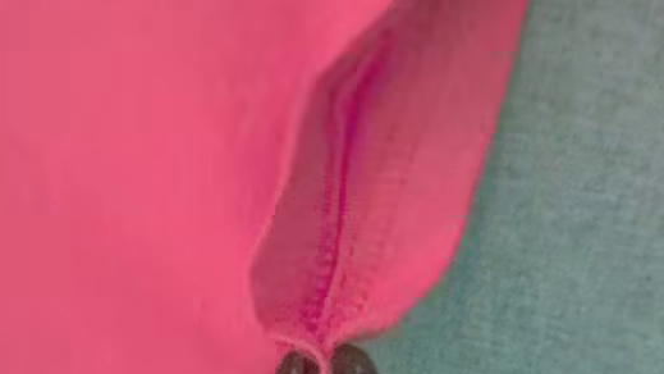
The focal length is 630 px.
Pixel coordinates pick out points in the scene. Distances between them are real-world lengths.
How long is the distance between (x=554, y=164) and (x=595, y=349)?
0.135 ft

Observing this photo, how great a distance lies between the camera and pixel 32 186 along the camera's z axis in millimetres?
157

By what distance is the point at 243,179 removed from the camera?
0.457ft

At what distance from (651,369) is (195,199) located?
108 mm

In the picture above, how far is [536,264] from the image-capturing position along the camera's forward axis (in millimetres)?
138

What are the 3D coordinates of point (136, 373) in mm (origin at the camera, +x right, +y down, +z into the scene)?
(-49, 46, 152)

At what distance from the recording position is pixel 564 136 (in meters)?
0.137

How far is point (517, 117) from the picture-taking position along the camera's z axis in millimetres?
139

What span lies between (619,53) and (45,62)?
12.5 cm

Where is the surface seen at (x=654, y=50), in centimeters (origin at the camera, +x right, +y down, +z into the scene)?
(6.4, -2.6, 13.3)

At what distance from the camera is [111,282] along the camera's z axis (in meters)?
0.154

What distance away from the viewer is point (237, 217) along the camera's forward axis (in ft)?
0.463

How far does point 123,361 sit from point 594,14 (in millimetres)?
131

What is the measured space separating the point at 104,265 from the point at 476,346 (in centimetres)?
9.2

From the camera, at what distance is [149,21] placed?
0.475ft

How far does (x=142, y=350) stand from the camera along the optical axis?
152mm

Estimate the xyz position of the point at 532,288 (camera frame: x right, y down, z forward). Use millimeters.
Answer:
(44, 22, 138)

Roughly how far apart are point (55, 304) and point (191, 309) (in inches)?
1.53
